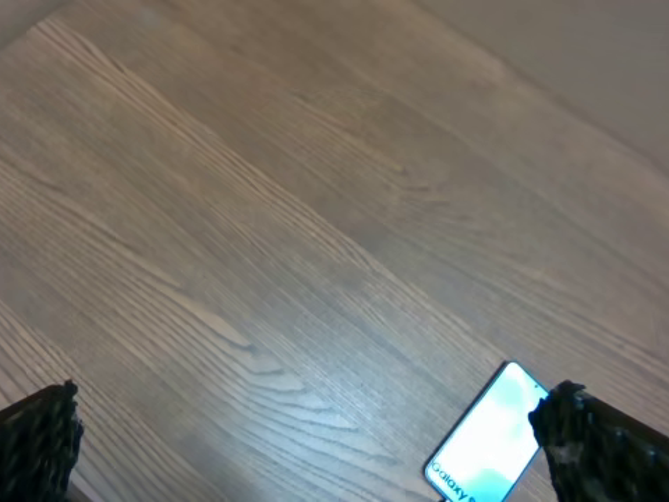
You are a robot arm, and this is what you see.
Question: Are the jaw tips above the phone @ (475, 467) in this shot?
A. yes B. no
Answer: A

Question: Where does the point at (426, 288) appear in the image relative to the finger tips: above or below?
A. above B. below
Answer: A

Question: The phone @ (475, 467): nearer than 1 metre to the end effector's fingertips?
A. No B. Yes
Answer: B

